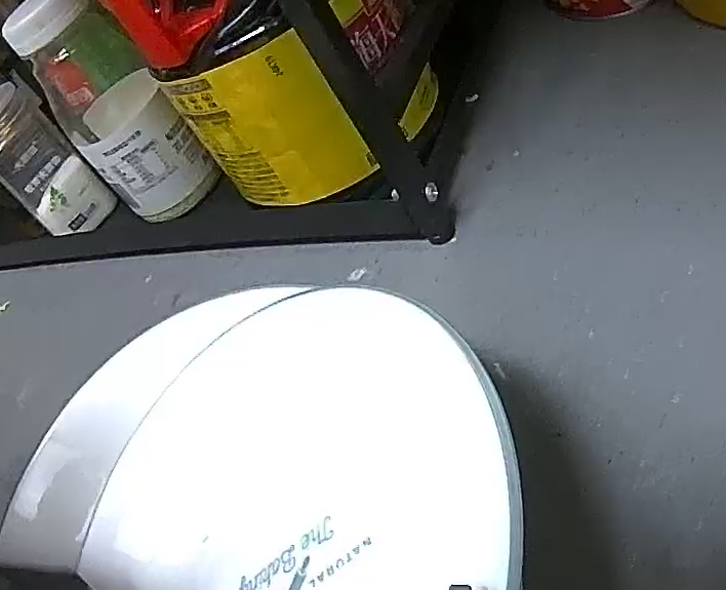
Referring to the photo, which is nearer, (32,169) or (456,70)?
(456,70)

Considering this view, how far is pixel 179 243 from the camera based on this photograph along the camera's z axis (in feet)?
1.196

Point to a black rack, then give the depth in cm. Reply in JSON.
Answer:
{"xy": [419, 193], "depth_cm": 27.8}

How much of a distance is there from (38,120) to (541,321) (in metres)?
0.278

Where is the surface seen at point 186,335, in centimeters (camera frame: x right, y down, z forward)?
(-5.5, 1.1, 23.2)

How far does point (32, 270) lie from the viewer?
1.448 ft

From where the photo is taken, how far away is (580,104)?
311 mm

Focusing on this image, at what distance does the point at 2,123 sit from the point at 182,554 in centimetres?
25.6

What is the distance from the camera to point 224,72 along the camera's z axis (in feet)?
0.841

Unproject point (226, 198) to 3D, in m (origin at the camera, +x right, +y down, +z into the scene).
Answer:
(-0.066, -0.047, 0.361)

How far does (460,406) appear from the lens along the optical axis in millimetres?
166

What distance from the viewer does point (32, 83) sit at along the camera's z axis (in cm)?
37.0

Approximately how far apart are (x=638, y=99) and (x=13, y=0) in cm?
29.6

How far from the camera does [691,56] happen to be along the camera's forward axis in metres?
0.302

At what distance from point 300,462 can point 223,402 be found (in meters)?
0.035

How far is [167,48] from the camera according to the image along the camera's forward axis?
0.253 m

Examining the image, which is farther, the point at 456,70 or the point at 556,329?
the point at 456,70

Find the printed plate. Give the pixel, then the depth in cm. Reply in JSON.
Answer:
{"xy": [323, 443], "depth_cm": 20.0}
